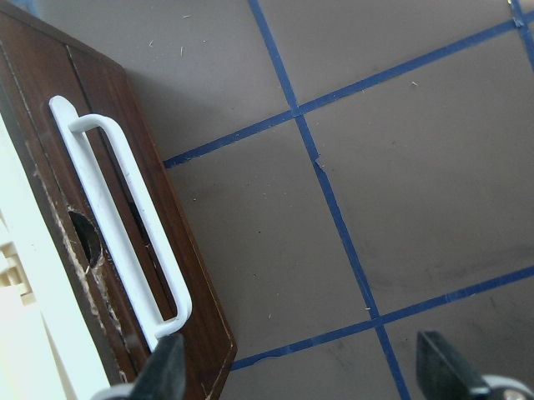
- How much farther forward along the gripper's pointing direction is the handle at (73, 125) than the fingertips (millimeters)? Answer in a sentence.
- The approach-axis offset between the TCP and the handle at (73, 125) is 115mm.
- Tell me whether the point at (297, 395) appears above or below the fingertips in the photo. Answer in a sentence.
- In the photo, the point at (297, 395) is below the fingertips.
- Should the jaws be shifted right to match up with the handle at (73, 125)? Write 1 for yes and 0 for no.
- 0
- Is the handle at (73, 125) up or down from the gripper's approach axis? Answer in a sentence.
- For pointing at the handle at (73, 125), the required vertical shift in the tool frame is up.
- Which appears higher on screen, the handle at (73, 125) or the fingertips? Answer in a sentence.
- In the image, the handle at (73, 125) appears higher than the fingertips.
